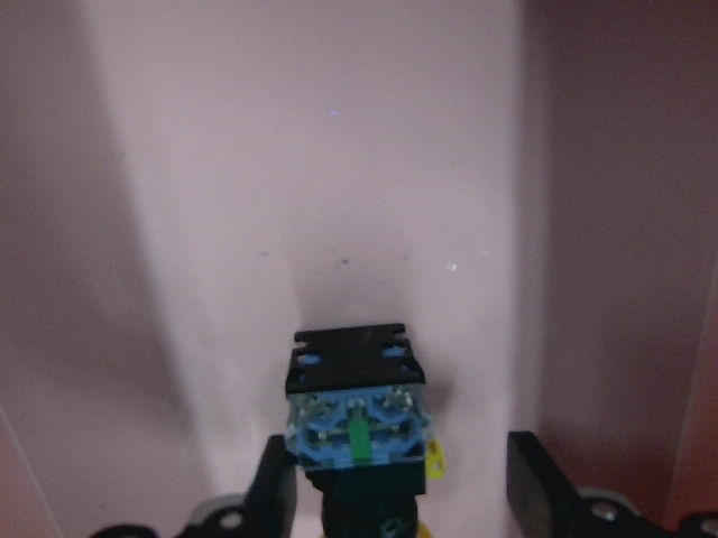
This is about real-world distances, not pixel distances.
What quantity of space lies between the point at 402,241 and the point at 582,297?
5.7 centimetres

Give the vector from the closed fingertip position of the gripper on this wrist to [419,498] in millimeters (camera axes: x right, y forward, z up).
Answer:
(8, 18, -20)

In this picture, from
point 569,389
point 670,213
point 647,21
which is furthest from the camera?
point 569,389

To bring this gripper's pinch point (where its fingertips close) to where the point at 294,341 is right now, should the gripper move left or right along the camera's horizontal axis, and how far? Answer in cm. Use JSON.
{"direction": "left", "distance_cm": 3.1}

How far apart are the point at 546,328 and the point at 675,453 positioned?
0.075m

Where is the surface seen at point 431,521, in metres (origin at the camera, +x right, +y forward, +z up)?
(0.025, 0.184, -0.089)

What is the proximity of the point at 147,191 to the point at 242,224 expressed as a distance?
0.081 ft

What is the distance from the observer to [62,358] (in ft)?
0.481

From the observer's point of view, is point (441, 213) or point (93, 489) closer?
point (441, 213)

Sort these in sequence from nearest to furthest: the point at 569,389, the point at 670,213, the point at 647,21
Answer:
the point at 647,21 < the point at 670,213 < the point at 569,389

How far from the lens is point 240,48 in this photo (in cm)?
11.9

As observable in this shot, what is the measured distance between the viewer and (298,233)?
13.8 centimetres

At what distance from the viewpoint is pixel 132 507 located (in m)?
0.171

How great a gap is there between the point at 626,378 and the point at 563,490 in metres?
0.058

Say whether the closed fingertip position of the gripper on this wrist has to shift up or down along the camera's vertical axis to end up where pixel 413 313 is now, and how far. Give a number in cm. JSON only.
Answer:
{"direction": "up", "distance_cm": 4.6}

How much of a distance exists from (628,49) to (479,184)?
47mm

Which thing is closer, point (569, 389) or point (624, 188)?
point (624, 188)

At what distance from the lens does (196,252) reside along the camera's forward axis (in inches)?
5.42

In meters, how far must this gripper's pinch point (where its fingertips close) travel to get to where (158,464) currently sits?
0.076

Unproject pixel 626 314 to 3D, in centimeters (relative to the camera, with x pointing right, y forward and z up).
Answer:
(8.0, 15.5, -1.3)

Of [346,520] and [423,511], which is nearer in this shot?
[346,520]

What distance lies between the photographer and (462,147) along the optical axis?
132mm

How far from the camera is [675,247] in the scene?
0.148 metres

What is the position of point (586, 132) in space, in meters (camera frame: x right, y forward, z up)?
(0.058, 0.133, 0.035)

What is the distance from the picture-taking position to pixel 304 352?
0.140m

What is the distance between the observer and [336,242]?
0.139 metres

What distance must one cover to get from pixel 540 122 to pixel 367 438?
90 mm
